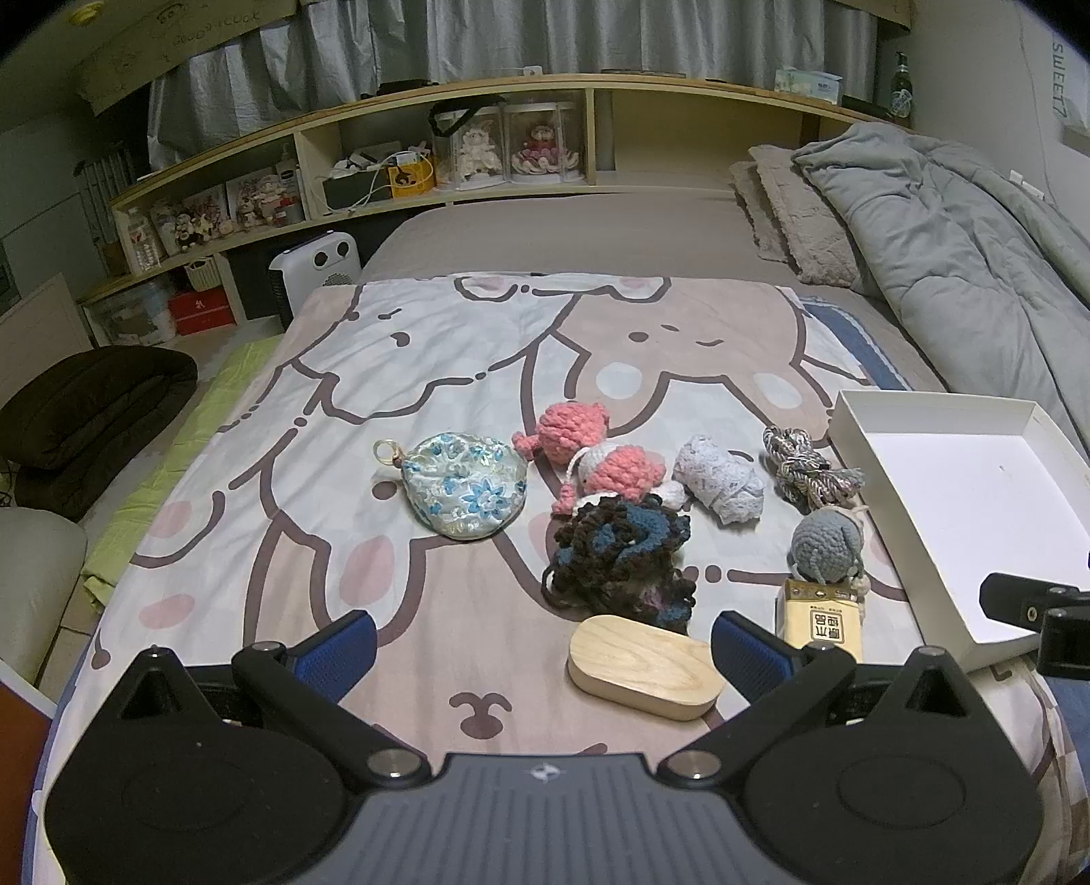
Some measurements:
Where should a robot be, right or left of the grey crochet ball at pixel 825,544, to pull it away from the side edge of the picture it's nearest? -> Left
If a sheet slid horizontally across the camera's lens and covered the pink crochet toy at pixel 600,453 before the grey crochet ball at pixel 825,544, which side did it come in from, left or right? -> Left
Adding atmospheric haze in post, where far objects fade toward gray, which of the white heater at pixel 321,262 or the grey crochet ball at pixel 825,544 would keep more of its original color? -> The grey crochet ball
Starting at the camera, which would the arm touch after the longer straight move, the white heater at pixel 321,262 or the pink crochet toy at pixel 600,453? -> The white heater
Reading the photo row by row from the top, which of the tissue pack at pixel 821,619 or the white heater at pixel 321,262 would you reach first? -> The white heater
